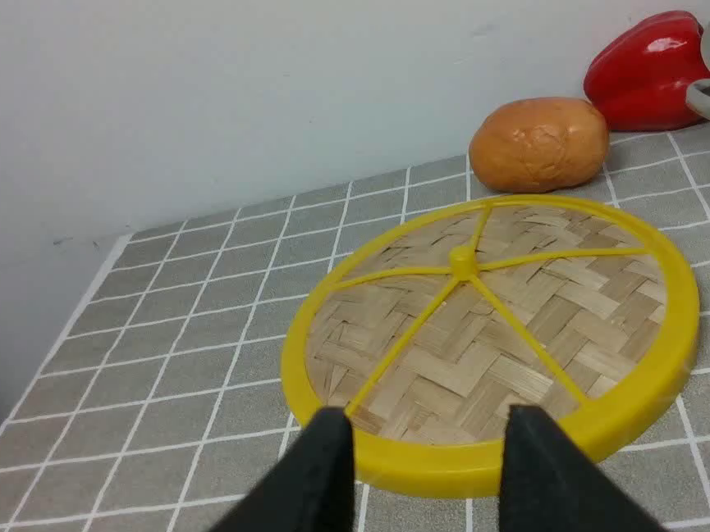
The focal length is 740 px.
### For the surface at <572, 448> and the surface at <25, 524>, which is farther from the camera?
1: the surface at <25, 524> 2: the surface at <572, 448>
1

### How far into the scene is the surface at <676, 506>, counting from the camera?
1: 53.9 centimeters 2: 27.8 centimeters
2

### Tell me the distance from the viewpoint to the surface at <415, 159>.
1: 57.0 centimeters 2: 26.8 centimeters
1

